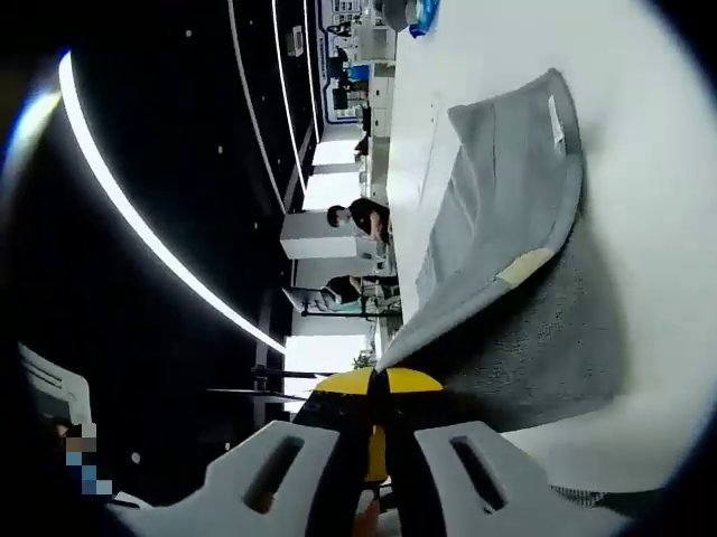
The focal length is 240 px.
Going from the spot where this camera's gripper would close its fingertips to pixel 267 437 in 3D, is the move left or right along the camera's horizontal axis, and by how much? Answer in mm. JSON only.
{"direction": "left", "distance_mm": 41}

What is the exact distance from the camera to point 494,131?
21.1 centimetres

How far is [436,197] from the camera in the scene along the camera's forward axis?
466 millimetres

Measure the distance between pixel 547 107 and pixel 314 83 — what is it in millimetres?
7371

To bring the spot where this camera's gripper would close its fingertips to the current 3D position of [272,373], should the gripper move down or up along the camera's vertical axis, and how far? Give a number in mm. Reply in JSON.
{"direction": "down", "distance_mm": 488}

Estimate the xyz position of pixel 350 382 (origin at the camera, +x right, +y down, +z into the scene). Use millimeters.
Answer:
(-9, 50, 88)

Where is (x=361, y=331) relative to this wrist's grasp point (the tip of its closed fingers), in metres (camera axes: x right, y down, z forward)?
(-0.224, 1.383, 4.535)

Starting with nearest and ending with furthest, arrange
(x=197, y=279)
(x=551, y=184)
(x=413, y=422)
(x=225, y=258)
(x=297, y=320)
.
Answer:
(x=413, y=422) → (x=551, y=184) → (x=197, y=279) → (x=225, y=258) → (x=297, y=320)

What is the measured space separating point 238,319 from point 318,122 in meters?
5.652

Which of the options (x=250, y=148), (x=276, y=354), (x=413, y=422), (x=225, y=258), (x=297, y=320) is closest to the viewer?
(x=413, y=422)

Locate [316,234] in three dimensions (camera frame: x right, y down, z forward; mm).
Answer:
(-1127, -548, 4719)

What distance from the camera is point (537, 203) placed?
16.3 centimetres

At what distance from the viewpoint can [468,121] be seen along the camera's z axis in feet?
0.787

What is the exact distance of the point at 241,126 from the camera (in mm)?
2965

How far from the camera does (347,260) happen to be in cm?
517.9

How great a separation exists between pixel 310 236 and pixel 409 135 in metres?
4.258

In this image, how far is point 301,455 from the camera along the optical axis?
4.4 cm

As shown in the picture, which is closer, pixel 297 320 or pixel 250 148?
pixel 250 148

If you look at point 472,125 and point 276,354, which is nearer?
point 472,125

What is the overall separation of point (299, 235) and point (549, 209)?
486.8cm

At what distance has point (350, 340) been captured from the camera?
455.6 centimetres

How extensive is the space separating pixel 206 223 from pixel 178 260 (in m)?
1.075

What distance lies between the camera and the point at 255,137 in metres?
3.449

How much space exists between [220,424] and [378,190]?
4.224m

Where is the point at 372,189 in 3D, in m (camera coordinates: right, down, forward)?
(0.011, -1.055, 3.377)

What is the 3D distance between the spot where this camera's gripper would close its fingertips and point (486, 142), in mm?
251

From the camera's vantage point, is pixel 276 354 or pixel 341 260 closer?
pixel 276 354
